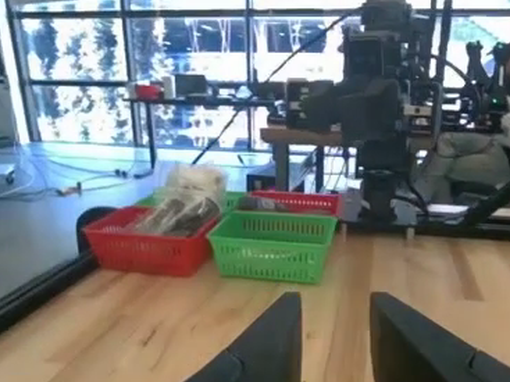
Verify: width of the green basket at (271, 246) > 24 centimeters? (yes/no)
No
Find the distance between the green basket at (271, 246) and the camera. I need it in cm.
54 centimeters.
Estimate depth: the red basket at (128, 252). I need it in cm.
About 57 centimeters.
